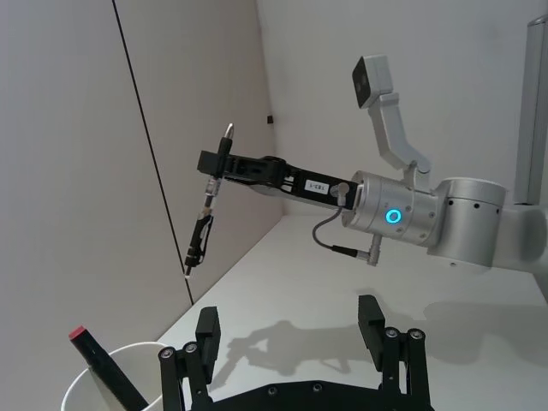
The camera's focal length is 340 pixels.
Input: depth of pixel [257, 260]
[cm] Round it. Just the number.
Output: 69
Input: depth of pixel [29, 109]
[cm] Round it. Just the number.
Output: 34
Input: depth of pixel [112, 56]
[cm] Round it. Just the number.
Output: 43
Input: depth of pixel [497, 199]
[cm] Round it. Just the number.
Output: 30
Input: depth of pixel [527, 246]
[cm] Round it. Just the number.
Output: 30
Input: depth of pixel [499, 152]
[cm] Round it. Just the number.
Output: 67
